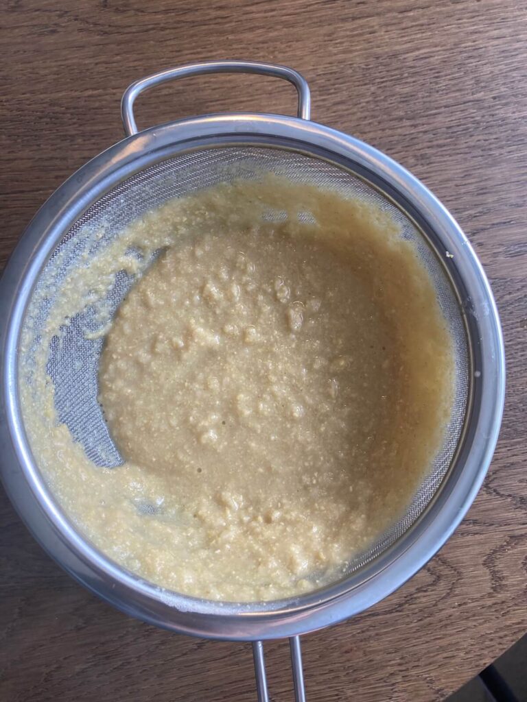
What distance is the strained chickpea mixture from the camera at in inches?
The strained chickpea mixture sits about 15.2 inches away.
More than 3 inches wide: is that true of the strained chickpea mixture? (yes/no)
Yes.
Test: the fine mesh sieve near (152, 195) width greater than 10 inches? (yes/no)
No.
